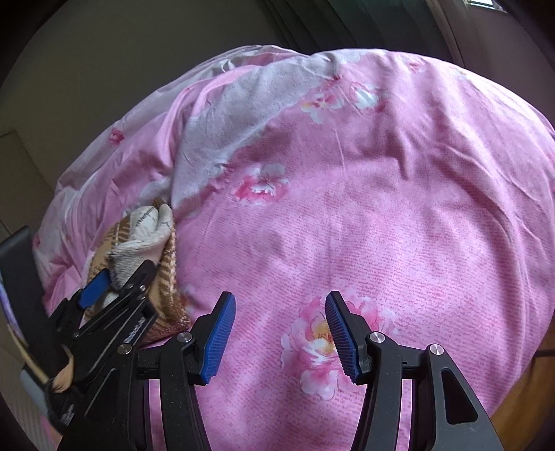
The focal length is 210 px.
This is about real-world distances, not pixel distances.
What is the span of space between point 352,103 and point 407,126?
0.269ft

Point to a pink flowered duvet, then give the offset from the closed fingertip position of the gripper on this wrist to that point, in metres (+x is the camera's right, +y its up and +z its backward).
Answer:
(399, 209), offset (0.117, 0.066, -0.060)

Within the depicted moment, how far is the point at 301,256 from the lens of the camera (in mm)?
205

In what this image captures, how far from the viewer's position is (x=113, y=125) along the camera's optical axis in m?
0.44

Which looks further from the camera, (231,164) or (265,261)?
(231,164)

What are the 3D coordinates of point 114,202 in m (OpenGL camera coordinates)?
(-0.367, 0.081, -0.362)

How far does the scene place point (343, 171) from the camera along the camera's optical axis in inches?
9.21

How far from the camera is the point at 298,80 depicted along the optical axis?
27.2cm

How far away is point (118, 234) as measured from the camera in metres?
0.27

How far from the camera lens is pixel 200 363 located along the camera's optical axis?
0.07 meters

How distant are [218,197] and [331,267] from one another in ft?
0.62

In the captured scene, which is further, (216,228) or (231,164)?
(231,164)

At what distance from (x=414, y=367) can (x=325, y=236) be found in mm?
158

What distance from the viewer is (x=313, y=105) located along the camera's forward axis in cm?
25.3

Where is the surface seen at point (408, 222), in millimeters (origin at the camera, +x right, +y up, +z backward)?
(119, 15, -174)

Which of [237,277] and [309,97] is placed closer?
[237,277]

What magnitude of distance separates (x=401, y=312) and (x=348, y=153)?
192mm

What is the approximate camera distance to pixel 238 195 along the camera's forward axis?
10.84 inches
